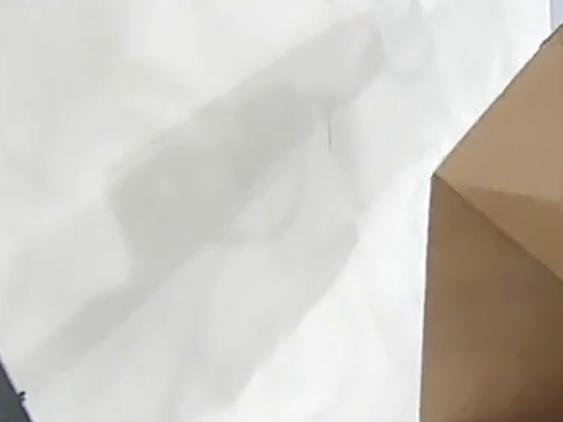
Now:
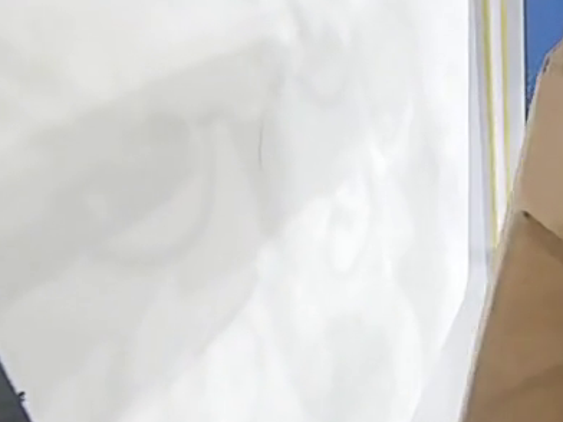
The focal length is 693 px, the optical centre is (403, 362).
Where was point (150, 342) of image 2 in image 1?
[247, 320]
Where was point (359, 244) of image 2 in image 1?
hidden
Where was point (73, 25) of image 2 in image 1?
[166, 38]
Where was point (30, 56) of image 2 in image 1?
[131, 72]
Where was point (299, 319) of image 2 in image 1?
[387, 291]
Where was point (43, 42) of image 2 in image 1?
[141, 57]
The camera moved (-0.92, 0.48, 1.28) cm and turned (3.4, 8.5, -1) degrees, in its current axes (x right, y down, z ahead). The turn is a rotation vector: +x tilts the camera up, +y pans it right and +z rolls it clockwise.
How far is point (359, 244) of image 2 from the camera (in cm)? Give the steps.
Match in image 1: hidden, so can't triangulate
Depth by eye: about 41.4 cm
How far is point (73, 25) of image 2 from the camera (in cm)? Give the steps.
Match in image 1: (166, 38)
Lens distortion: too large to triangulate
Depth by eye: about 18.3 cm
